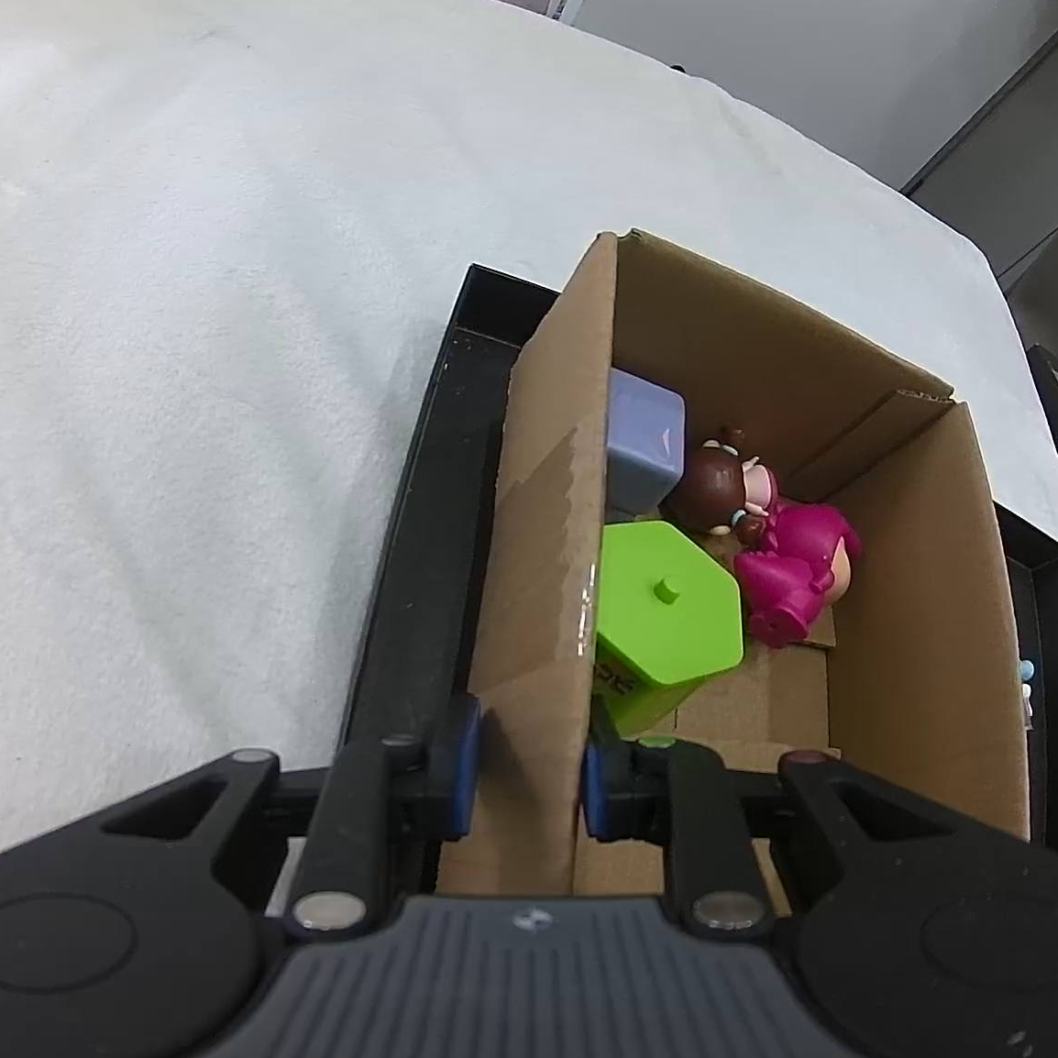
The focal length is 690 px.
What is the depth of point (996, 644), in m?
0.180
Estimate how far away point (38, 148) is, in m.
0.235
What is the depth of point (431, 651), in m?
0.215
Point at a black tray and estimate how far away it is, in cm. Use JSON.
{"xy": [419, 524], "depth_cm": 23.0}
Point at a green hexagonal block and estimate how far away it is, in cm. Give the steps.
Location: (667, 614)
Opposite edges: (668, 714), (673, 526)
Apparent size = √((673 - 668)² + (714 - 526)²) = 188 px
True size ≈ 5.4 cm
Depth = focal length × true size / apparent size = 690 × 5.4 / 188 = 19.8 cm
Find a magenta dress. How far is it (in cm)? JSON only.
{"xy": [769, 533], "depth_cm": 24.5}
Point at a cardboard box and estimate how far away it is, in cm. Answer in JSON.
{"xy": [913, 578], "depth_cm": 22.5}
